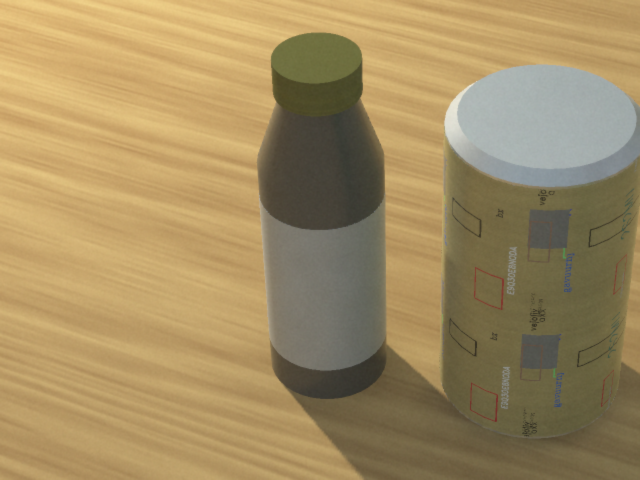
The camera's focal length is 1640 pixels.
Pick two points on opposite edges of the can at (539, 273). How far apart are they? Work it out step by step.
Physical span ~ 13.2 cm
Edge pixels: (536, 437), (543, 65)
Span in pixels = sqrt((543 - 536)**2 + (437 - 65)**2) = 372 px
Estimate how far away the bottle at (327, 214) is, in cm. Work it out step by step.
Physical span ~ 4.3 cm
Edge pixels: (260, 216), (384, 214)
Span in pixels = sqrt((384 - 260)**2 + (216 - 214)**2) = 124 px
Distance from the camera = focal length * physical span / span in pixels = 1640 * 4.3 / 124 = 56.9 cm
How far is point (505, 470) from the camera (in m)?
0.579
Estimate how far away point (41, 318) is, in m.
0.648
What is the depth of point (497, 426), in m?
0.585
